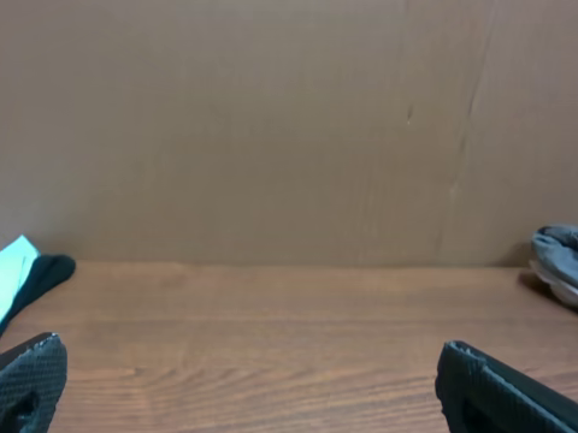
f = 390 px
The surface at (442, 327) is how far from the camera, in inches? Reply in plain English.
=> I'd estimate 20.5 in.
The surface at (536, 76) is how far from the camera, in inches? Reply in plain English.
=> I'd estimate 24.4 in.
The surface at (53, 262) is how far from the camera, in inches? Reply in plain English.
=> I'd estimate 21.0 in.
The surface at (89, 291) is how far from the camera, in inches? Reply in plain English.
=> I'd estimate 20.3 in.
The surface at (247, 203) is how far from the camera, in inches? Reply in plain English.
=> I'd estimate 23.9 in.
The surface at (28, 243) is how far from the camera, in inches? Reply in plain English.
=> I'd estimate 22.0 in.
How far does the camera sit from the surface at (212, 160), in inches? Reply in plain English.
=> Maybe 22.5 in.
